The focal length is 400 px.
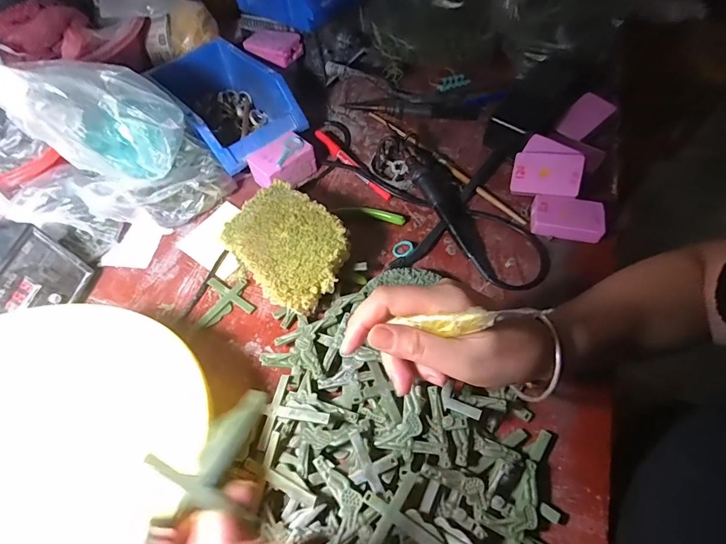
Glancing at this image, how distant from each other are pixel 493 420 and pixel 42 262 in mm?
417

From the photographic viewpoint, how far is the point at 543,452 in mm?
306

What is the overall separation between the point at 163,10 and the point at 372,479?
61.6 centimetres

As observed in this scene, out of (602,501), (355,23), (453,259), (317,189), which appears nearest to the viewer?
(602,501)

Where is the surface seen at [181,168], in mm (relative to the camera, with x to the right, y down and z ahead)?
(-202, -115, 445)

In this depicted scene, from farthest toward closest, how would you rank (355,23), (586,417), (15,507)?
1. (355,23)
2. (586,417)
3. (15,507)

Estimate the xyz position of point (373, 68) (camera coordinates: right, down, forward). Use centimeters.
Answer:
(1.6, -31.4, 61.4)

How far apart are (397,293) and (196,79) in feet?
1.528

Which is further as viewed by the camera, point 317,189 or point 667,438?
point 317,189

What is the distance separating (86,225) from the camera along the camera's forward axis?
0.416 metres

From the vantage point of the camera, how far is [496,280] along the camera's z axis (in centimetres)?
39.6

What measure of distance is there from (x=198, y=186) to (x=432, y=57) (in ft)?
1.321

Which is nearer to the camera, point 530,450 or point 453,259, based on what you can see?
point 530,450

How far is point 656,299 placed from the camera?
32.5 centimetres

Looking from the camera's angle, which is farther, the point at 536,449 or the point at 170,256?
the point at 170,256

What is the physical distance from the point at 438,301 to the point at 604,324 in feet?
0.455

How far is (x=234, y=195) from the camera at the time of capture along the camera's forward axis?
0.486 metres

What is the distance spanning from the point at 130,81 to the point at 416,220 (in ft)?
1.059

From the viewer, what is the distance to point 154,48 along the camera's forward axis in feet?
1.839

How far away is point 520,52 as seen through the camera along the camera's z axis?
56.2 cm

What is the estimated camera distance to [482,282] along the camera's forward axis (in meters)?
0.397

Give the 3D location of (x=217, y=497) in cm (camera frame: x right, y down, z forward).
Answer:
(-6.6, 10.2, 18.0)

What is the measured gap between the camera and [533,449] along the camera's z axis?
30.8 cm
